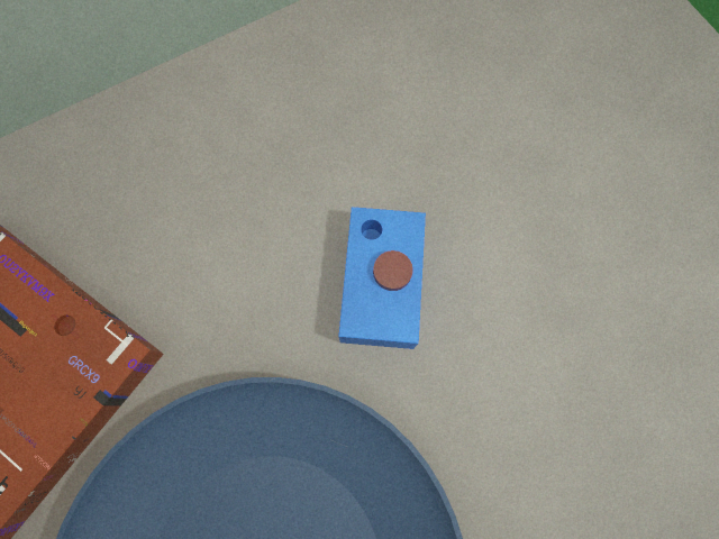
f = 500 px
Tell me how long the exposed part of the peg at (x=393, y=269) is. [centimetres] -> 0.7 cm
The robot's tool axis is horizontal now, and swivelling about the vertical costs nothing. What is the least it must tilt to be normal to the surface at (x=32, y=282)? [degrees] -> 90 degrees
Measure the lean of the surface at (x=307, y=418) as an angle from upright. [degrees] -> 62 degrees
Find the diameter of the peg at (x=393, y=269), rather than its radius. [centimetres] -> 2.5 cm
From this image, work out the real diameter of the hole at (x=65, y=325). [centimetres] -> 1.3 cm
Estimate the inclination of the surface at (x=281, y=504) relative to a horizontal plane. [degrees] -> 0 degrees
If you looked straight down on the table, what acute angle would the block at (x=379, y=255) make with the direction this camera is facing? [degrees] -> 4 degrees
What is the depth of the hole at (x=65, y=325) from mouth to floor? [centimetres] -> 0.4 cm
